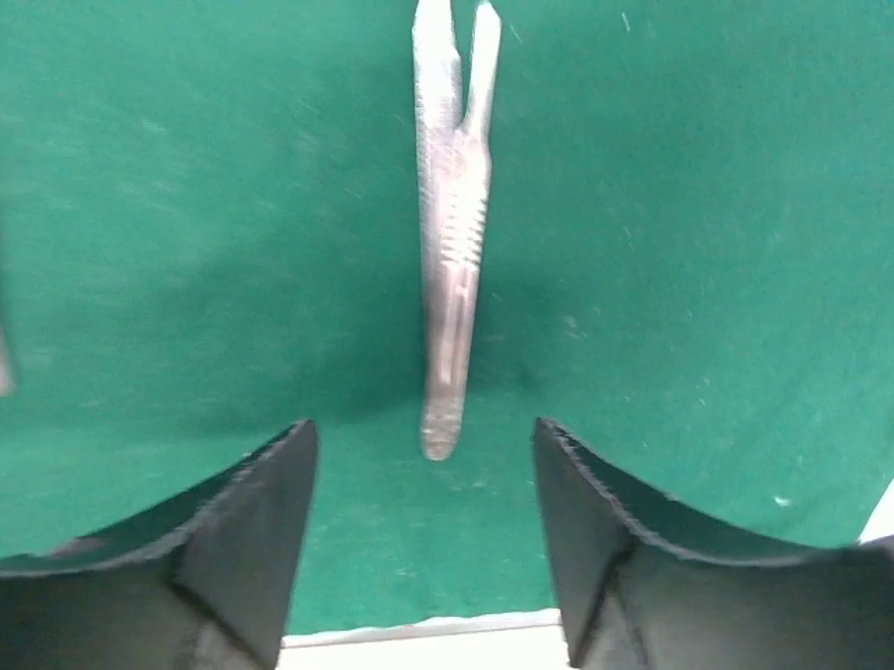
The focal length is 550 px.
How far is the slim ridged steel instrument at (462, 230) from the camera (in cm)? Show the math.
Real size ≈ 1.3 cm
Edge pixels: (439, 229), (483, 232)
Size in pixels = √((483 − 439)² + (232 − 229)²) = 44 px
Depth = focal length × real size / size in pixels = 550 × 1.3 / 44 = 16.2 cm
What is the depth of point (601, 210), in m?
0.159
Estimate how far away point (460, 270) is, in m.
0.160
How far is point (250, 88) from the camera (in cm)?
13.3
